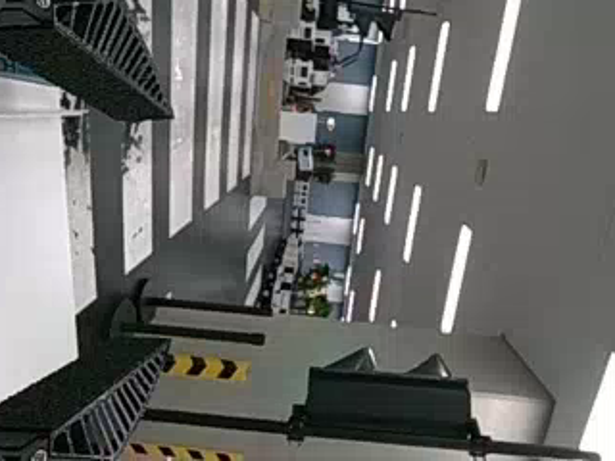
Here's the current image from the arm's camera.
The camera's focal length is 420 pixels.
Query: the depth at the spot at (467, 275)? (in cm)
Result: 408 centimeters.
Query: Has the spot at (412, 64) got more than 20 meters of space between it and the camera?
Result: Nope.
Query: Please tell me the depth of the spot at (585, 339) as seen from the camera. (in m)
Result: 2.26 meters.
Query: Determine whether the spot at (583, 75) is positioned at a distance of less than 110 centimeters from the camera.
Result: Nope.
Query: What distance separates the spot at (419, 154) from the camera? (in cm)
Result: 667 centimeters.
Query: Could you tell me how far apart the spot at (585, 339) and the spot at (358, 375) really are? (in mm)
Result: 1400 millimeters.
